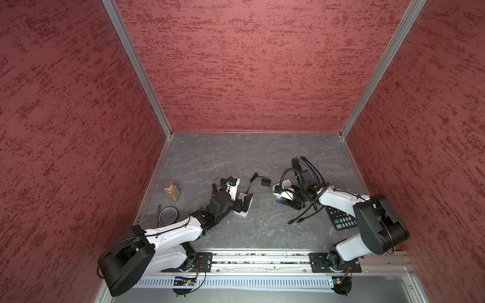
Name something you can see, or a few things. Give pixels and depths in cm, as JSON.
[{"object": "blue ethernet cable", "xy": [297, 158], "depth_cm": 109.8}]
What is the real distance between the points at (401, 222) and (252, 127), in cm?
91.9
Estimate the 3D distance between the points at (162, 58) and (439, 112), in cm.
116.8
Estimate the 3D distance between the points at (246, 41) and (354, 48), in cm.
50.8
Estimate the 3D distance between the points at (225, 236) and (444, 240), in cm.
80.6
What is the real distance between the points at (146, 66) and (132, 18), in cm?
20.7
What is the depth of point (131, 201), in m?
0.879
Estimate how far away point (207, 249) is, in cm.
79.5
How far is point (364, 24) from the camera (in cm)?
78.3
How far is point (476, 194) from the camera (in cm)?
54.4
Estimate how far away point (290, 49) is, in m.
0.856
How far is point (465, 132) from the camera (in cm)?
57.4
